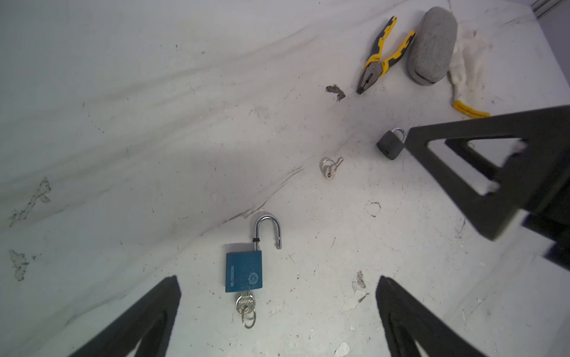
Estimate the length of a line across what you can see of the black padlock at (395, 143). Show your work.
True size ≈ 3.3 cm
Edge pixels: (384, 134), (402, 149)
Apparent size = sqrt((402 - 384)^2 + (149 - 134)^2) = 23 px
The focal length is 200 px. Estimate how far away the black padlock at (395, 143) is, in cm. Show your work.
Depth = focal length * true size / apparent size = 200 * 3.3 / 23 = 28.7 cm
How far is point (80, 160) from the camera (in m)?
0.213
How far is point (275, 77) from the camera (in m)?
0.291
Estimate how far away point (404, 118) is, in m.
0.320
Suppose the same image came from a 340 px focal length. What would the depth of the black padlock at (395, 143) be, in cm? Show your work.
Depth = focal length * true size / apparent size = 340 * 3.3 / 23 = 48.8 cm
